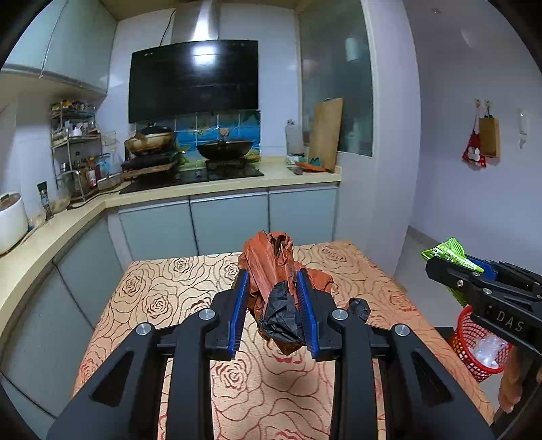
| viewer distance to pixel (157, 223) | 0.856 meters |
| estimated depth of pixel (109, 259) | 0.753 meters |
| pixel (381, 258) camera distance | 0.973 meters |
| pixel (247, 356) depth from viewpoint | 0.272 meters |
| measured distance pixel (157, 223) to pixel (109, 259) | 0.309 meters |
